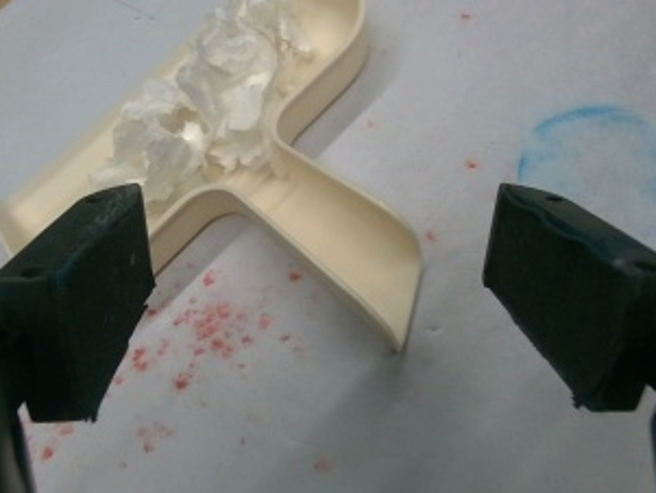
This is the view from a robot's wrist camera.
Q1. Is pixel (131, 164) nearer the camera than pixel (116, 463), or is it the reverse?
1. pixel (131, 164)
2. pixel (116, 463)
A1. 2.

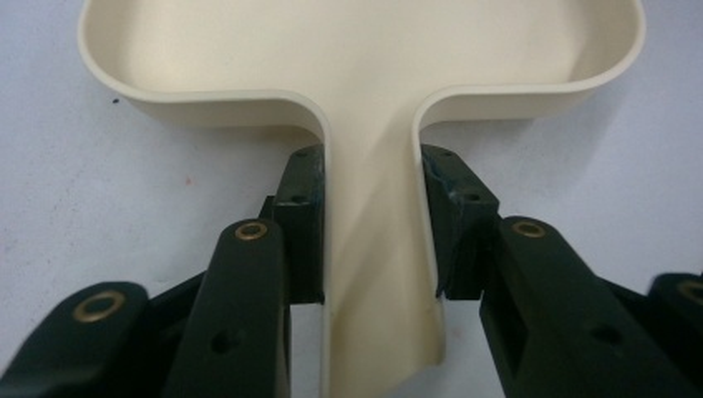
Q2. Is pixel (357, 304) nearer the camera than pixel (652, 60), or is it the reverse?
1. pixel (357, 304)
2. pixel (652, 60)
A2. 1.

